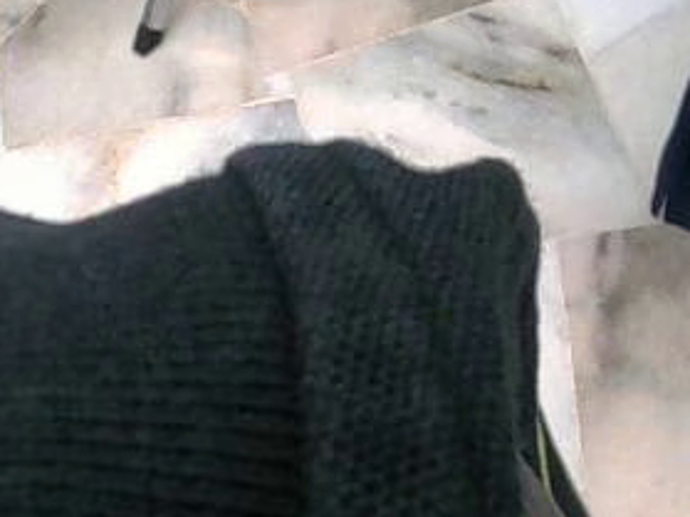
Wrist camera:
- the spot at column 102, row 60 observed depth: 1140 mm
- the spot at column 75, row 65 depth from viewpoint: 1137 mm
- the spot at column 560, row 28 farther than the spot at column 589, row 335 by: 213 mm
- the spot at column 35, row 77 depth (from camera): 1130 mm
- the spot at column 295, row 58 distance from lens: 1129 mm
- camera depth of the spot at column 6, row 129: 1089 mm
